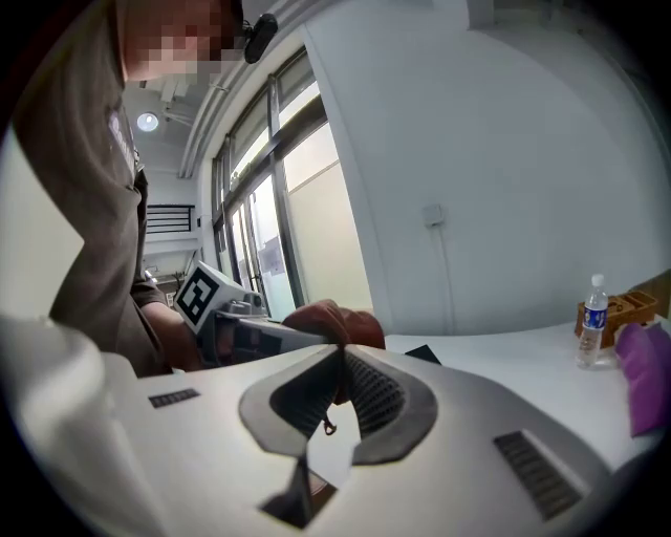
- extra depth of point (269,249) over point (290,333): 1.6 meters.
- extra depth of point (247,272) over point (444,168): 1.5 meters.
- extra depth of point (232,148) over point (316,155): 1.2 meters.
